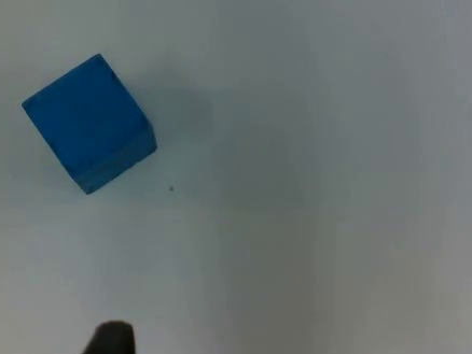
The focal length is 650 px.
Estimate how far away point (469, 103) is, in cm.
37.2
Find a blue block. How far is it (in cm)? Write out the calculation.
Location: (97, 131)
Opposite edges: (61, 77), (123, 170)
Size in pixels = sqrt((123 - 61)^2 + (170 - 77)^2) = 112 px
Actual size: about 6.2 cm
Depth = focal length * actual size / size in pixels = 650 * 6.2 / 112 = 36.0 cm
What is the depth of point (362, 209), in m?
0.36
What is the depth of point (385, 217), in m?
0.36
